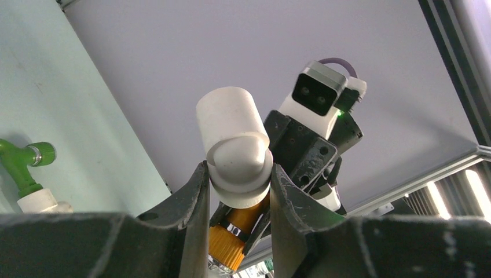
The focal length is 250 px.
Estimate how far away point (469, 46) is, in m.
0.644
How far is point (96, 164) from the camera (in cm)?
53.1
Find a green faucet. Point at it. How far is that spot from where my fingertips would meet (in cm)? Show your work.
Where the fingertips would meet: at (243, 169), depth ~ 14.9 cm
Green faucet: at (36, 154), depth ~ 37.4 cm
Forward = object depth - fingertip depth = 37.4 - 14.9 = 22.5 cm
Right of the fingertips ~ -31.8 cm
Down from the fingertips ~ 0.6 cm
Total distance = sqrt(forward**2 + right**2 + down**2) = sqrt(22.5**2 + (-31.8)**2 + 0.6**2) = 39.0 cm
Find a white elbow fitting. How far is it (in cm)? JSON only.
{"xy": [234, 136], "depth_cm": 11.6}
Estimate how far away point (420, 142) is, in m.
0.777
